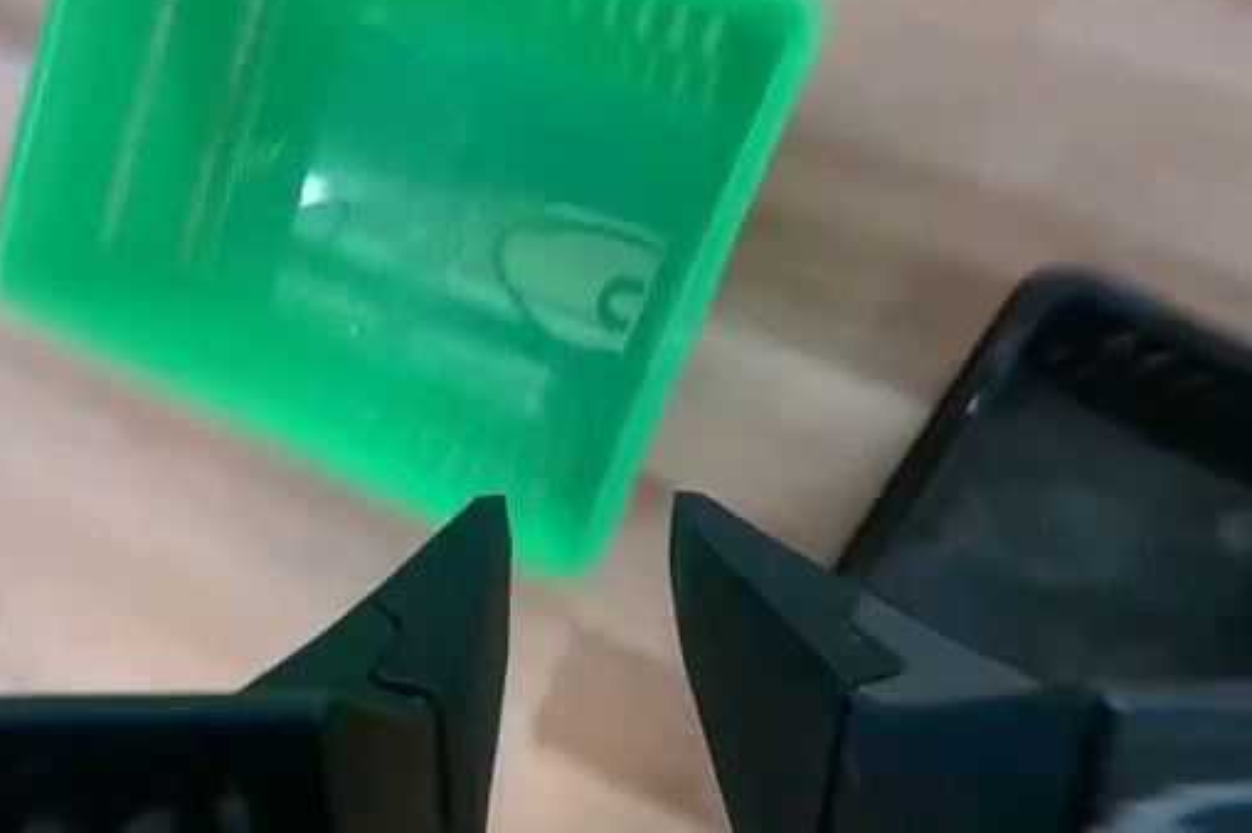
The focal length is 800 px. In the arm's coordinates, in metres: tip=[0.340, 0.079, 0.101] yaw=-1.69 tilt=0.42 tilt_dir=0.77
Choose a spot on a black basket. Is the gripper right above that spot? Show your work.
Black basket: pixel (1051, 462)
Spot straight below the gripper: (692, 422)
Gap right in the picture: about 0.085 m
Gap up in the picture: about -0.006 m
Picture right, in the arm's axes = (cos(yaw), sin(yaw)) = (cos(-1.69), sin(-1.69)) = (-0.119, -0.993)
Picture up, in the arm's axes = (-sin(yaw), cos(yaw)) = (0.993, -0.119)
Move = gap right * picture right + gap up * picture up = 0.085 * (-0.119, -0.993) + (-0.006) * (0.993, -0.119) = (-0.016, -0.084) m
Target = tip + move = (0.340, 0.079) + (-0.016, -0.084) = (0.324, -0.005) m
Distance to move = sqrt((-0.016)^2 + (-0.084)^2) = 0.086 m
Lined up (within 0.02 m)? 0.086 >= 0.02, so no
